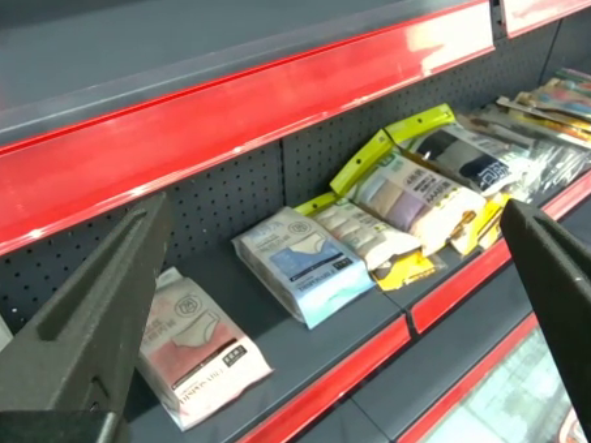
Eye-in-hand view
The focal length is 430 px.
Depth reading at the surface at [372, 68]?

10.8 in

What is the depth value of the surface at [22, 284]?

23.2 in

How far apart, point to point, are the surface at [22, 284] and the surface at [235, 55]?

20.8 in

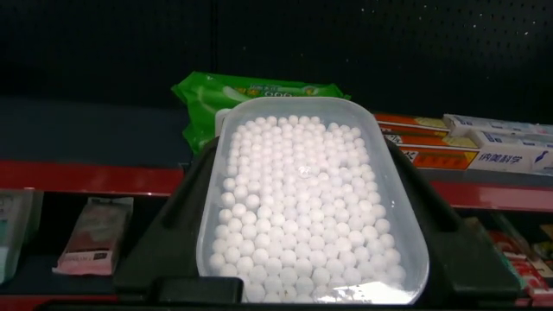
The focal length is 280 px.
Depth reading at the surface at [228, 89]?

13.5 in

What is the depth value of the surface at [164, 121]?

18.2 in

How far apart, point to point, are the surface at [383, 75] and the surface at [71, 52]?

26.1 in

